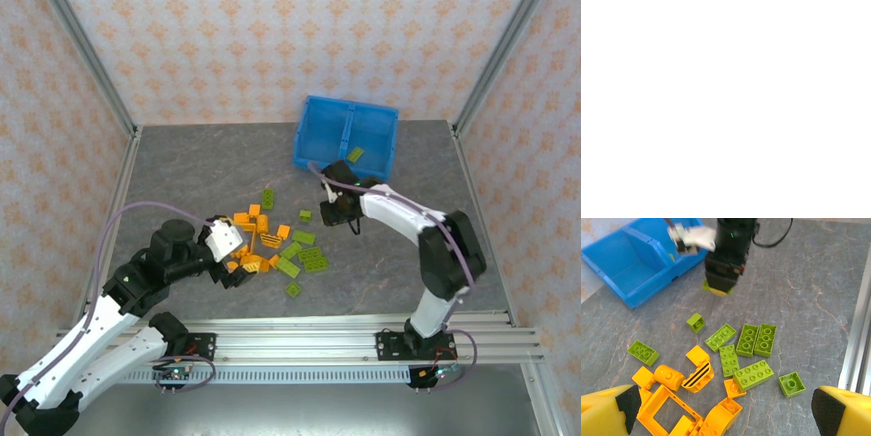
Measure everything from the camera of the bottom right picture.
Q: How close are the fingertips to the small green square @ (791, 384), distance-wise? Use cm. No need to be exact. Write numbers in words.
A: twenty-four centimetres
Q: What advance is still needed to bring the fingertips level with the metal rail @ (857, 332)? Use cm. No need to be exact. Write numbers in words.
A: twenty-four centimetres
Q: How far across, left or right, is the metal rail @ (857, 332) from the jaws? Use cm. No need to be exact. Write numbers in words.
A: twenty-six centimetres right
